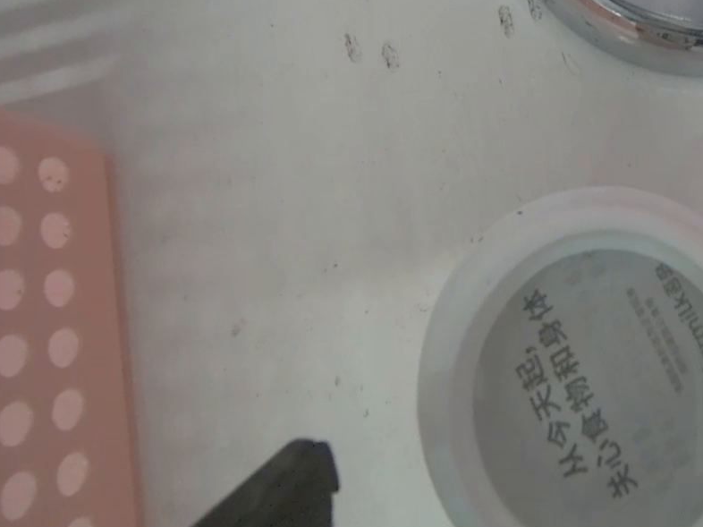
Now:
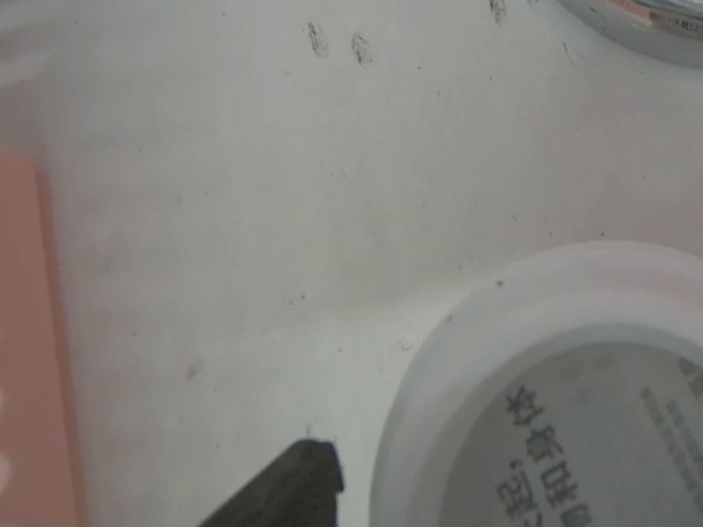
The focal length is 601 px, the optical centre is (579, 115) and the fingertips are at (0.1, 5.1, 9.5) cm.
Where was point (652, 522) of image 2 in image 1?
[635, 389]
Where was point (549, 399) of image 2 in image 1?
[557, 299]
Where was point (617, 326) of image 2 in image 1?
[610, 233]
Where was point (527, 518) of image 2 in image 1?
[539, 390]
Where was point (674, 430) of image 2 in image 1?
[652, 320]
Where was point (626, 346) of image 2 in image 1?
[617, 253]
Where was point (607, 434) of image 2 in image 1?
[601, 323]
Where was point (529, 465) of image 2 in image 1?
[541, 350]
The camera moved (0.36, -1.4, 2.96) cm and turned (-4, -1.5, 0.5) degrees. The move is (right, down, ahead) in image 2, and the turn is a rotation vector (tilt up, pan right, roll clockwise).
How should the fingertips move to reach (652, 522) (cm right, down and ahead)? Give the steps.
In image 1: (635, 389)
Lens distortion: small
With the camera's turn undone = (635, 389) rotated by (4, 1.5, -0.5) degrees = (651, 340)
Parallax in y = 340 − 522 = -182 px
Pixels from centre = 340 − 115 = 225 px
Depth = (focal length × move down − pixels from centre × move ahead) / parallax = (601 × (-1.4) − 225 × 2.96) / (-182) = (-841.4 − 666) / (-182) = -1507.4 / (-182) = 8.3 cm
Right of the camera ≈ 1.0 cm
Down from the camera ≈ 5.2 cm
Offset = (right, down, depth) − fingertips = (1.0, 5.2, 8.3) − (0.1, 5.1, 9.5) = (0.9, 0.1, -1.2) cm
Between the fingers? yes
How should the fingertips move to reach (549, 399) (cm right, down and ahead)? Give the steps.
In image 1: (557, 299)
Lens distortion: small
With the camera's turn undone = (557, 299) rotated by (4, 1.5, -0.5) degrees = (574, 254)
Parallax in y = 254 − 399 = -145 px
Pixels from centre = 254 − 115 = 139 px
Depth = (focal length × move down − pixels from centre × move ahead) / parallax = (601 × (-1.4) − 139 × 2.96) / (-145) = (-841.4 − 411.44) / (-145) = -1252.84 / (-145) = 8.6 cm
Right of the camera ≈ -0.4 cm
Down from the camera ≈ 3.8 cm
Offset = (right, down, depth) − fingertips = (-0.4, 3.8, 8.6) − (0.1, 5.1, 9.5) = (-0.5, -1.3, -0.9) cm
Between the fingers? maybe
